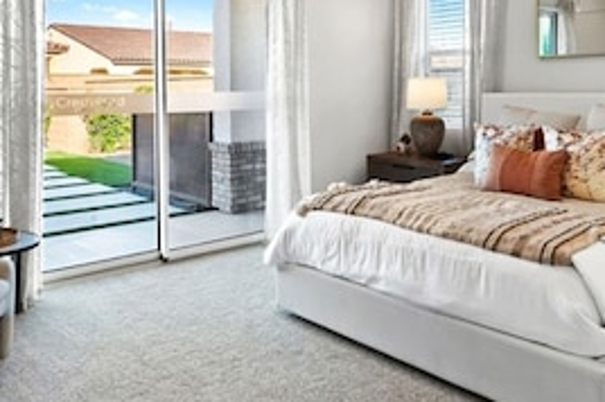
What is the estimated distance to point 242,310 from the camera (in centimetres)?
382

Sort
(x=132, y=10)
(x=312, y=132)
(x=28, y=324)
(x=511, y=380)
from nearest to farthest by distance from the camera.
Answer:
(x=511, y=380), (x=28, y=324), (x=132, y=10), (x=312, y=132)

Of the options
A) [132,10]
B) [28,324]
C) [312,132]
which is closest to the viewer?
[28,324]

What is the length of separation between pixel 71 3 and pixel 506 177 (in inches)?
118

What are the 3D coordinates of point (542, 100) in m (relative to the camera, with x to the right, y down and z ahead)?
(1.76, -0.74, 4.53)

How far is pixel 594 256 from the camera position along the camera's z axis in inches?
95.4

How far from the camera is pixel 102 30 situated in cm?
445

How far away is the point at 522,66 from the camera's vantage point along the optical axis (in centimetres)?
483

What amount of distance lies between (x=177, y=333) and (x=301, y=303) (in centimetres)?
65

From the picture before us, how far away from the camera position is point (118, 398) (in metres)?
2.87

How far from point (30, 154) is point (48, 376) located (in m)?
1.48

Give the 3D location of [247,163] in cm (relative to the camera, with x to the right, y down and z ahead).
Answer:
(-43, -33, 531)

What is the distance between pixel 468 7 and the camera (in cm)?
503

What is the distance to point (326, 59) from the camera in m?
5.39

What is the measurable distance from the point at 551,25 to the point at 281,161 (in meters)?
2.32

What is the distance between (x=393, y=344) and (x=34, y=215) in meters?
2.33

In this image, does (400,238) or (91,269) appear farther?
(91,269)

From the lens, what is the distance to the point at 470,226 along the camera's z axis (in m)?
2.78

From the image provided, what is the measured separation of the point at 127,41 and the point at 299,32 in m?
1.32

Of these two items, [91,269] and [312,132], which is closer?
[91,269]

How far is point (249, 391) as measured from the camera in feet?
9.44

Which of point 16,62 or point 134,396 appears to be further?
point 16,62

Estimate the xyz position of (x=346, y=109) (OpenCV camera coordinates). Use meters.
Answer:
(0.40, -0.82, 5.59)
